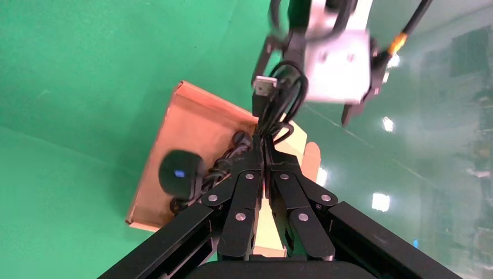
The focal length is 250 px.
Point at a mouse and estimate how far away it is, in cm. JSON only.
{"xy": [182, 168], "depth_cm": 42.3}
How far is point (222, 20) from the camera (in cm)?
52.9
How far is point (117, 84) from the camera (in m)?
0.404
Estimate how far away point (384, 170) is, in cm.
81.0
